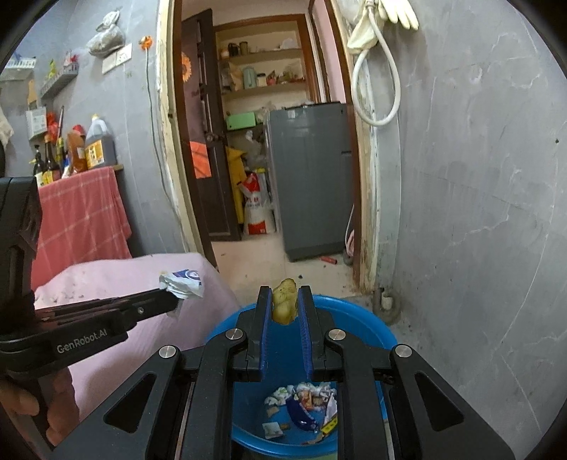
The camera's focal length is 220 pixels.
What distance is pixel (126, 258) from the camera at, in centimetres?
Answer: 67.2 centimetres.
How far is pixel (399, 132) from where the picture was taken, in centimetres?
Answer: 63.5 centimetres.
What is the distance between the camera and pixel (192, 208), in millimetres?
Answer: 813 millimetres.
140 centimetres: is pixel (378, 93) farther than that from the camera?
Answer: No.
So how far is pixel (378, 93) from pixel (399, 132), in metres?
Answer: 0.160 metres.
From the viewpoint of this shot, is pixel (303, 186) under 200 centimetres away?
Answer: Yes.
